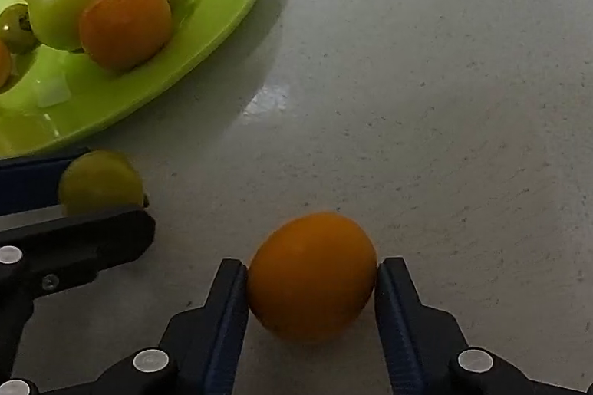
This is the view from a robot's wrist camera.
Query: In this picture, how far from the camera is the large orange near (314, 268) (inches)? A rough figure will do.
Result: Approximately 4 in.
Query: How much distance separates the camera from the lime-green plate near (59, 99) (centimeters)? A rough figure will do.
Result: Its depth is about 20 cm.
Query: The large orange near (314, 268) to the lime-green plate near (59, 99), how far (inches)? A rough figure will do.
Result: 6 in or so.
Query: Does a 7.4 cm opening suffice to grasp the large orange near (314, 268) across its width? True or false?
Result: true
